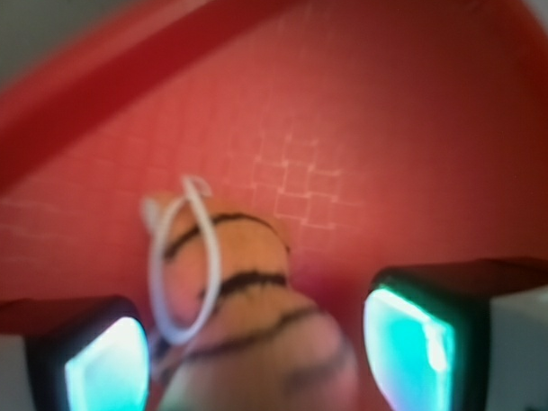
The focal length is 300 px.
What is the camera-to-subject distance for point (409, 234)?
0.103m

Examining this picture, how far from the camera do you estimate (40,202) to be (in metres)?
0.086

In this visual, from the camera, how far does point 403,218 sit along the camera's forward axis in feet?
0.340

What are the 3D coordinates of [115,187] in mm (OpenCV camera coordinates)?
(-50, -6, 91)

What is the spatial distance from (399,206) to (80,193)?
0.105 m

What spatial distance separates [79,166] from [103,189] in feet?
0.035

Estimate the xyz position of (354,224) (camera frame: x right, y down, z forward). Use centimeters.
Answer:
(2.7, 0.6, 10.1)

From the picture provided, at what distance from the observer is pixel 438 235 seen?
10.5 cm

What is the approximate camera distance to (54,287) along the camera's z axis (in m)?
0.084

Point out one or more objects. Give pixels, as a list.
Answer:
- tray floor [364,123]

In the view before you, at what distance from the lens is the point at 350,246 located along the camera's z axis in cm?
10.0

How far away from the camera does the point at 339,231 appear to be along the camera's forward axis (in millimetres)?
100

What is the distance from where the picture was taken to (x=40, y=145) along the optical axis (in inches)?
3.38
